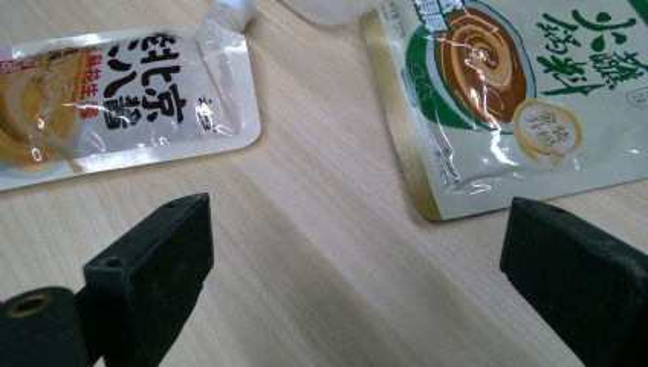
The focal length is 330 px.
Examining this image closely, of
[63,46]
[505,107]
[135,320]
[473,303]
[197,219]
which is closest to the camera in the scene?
[135,320]

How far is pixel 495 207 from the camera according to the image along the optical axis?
133 millimetres

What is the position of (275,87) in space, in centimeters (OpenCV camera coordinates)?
(-2.4, -5.0, 17.1)

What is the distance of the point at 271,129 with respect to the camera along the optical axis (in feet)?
0.526

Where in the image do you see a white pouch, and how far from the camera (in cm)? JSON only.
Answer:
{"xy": [115, 100], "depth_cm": 15.2}

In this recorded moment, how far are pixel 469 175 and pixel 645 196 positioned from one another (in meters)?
0.068

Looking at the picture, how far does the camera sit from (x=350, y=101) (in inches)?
6.41

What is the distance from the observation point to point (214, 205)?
0.479 ft

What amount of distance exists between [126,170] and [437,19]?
0.165m

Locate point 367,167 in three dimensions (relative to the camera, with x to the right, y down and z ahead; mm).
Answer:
(20, -8, 147)

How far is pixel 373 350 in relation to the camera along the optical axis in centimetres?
11.6

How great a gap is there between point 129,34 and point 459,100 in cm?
17.6

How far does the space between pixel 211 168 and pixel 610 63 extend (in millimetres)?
191

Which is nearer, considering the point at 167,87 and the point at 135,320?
the point at 135,320

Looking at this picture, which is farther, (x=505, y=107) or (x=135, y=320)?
(x=505, y=107)

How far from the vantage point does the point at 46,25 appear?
0.210 meters

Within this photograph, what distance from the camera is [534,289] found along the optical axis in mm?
80

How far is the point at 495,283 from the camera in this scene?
0.401 ft
